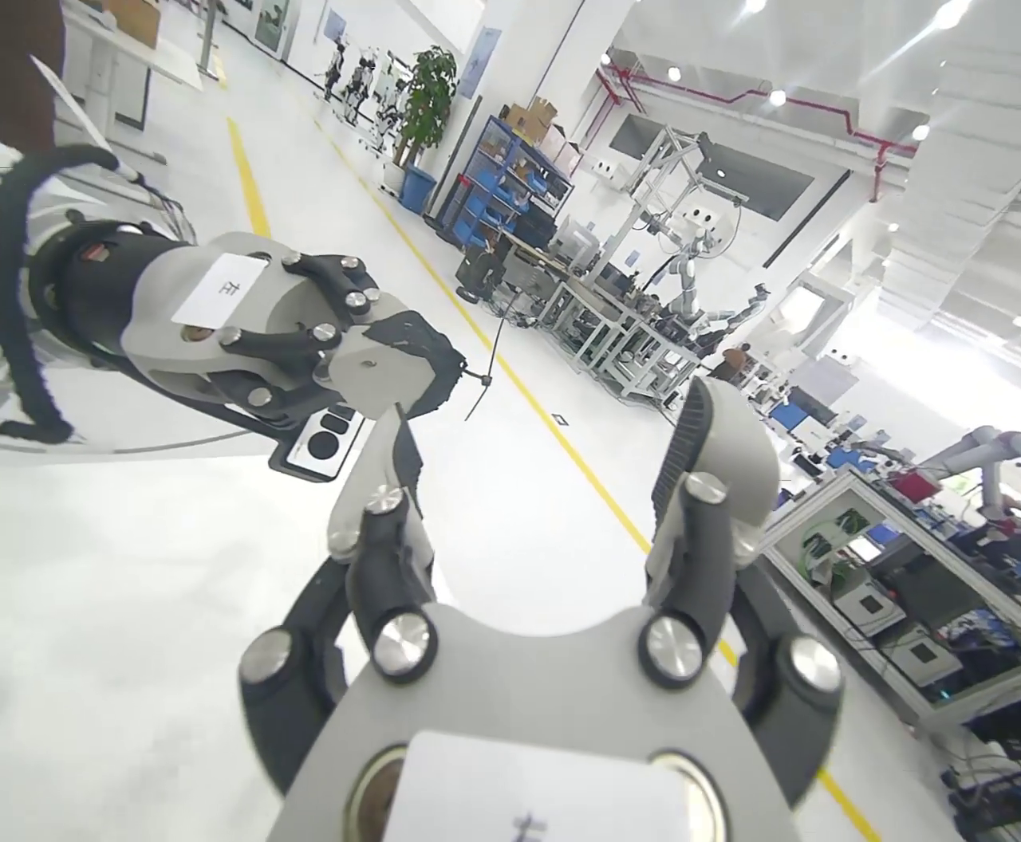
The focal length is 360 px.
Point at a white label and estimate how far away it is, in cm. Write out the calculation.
Position in the image: (463, 788)
Endpoints: (398, 786), (683, 786)
Size in the image = 683 - 398 = 285 px
Physical size ≈ 3.6 cm
Depth = focal length × physical size / size in the image = 360 × 3.6 / 285 = 4.5 cm
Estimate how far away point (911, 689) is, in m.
2.11
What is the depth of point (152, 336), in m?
0.14
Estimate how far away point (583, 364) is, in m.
4.14
